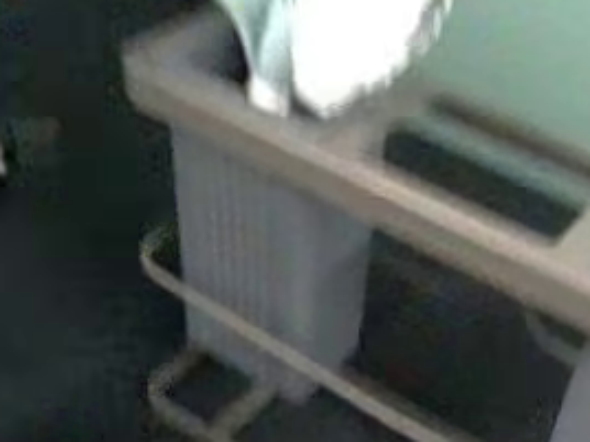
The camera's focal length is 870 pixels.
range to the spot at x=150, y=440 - 35.8 centimetres.
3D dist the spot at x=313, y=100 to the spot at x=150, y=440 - 17.9 centimetres.
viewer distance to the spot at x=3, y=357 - 39.0 centimetres.
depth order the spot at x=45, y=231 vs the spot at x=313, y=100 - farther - The spot at x=45, y=231.
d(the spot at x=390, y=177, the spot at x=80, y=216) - 26.8 centimetres.
